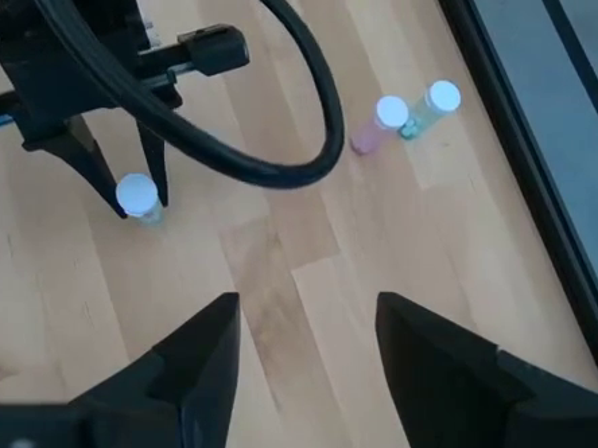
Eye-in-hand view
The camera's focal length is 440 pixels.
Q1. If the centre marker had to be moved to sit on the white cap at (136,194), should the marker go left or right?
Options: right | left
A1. left

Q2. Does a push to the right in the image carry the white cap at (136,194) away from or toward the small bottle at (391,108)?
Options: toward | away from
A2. toward

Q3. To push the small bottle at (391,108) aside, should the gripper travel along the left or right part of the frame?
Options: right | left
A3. right

